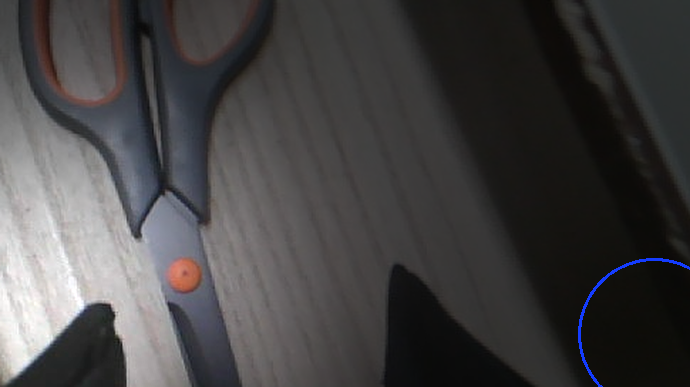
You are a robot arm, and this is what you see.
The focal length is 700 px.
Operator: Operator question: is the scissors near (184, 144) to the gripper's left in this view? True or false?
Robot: True
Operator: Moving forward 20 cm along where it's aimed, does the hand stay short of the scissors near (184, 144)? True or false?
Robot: False
